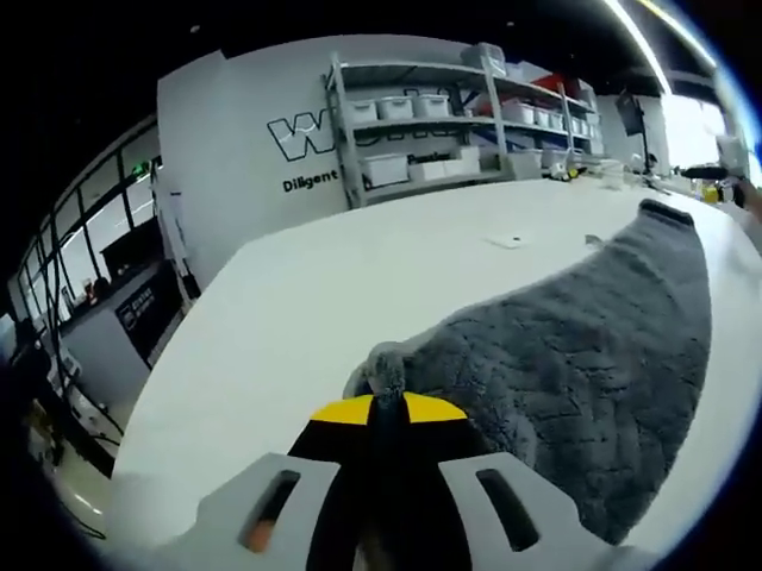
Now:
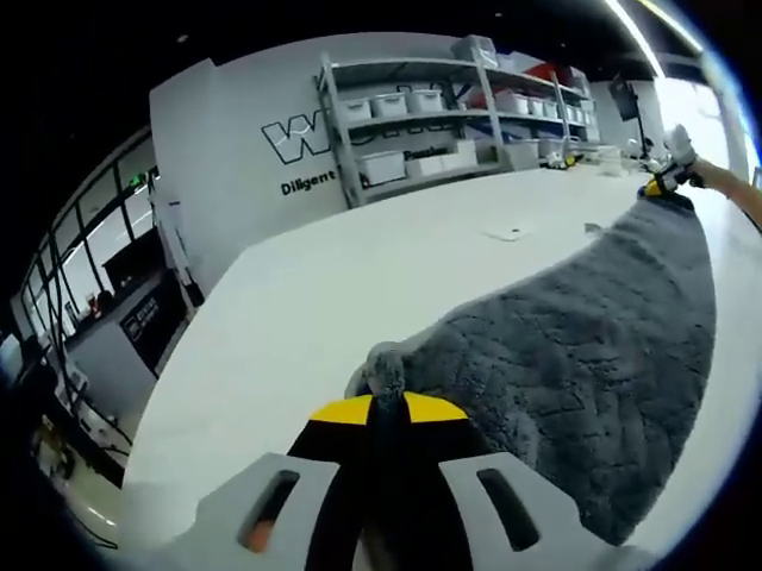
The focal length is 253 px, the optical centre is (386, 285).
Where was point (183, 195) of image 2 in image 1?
[185, 186]
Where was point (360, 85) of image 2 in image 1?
[367, 86]
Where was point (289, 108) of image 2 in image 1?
[296, 105]
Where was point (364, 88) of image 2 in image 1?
[372, 90]
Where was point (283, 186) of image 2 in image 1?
[285, 183]
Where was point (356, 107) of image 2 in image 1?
[363, 108]
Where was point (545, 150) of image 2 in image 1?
[549, 161]
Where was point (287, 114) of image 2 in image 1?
[293, 111]
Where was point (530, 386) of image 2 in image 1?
[529, 390]
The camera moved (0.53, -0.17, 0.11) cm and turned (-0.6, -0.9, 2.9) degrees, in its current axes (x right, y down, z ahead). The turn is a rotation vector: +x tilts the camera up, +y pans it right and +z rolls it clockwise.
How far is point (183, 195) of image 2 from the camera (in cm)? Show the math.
Same point in image 1: (185, 186)
Lens distortion: too large to triangulate
Depth by eye ≈ 164.9 cm
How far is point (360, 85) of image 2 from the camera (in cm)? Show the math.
Same point in image 1: (367, 86)
Lens distortion: too large to triangulate
Depth by eye ≈ 199.2 cm
